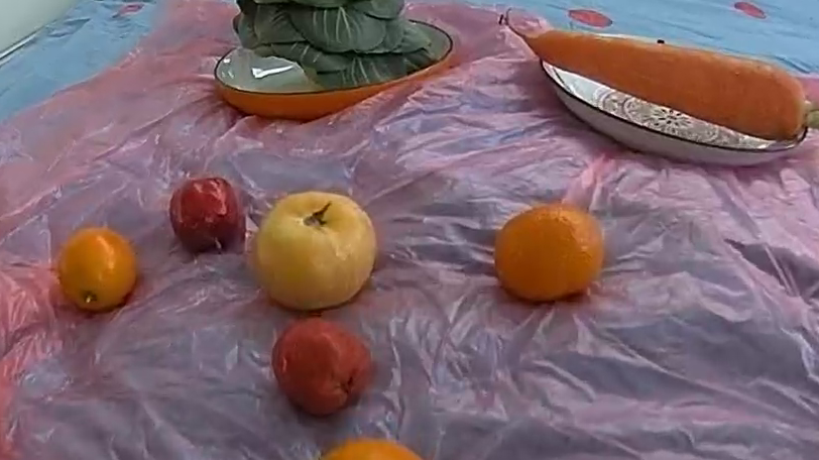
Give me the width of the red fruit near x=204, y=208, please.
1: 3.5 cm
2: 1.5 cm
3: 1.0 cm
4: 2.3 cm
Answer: 1
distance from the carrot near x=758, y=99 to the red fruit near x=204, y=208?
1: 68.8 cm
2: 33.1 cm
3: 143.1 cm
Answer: 2
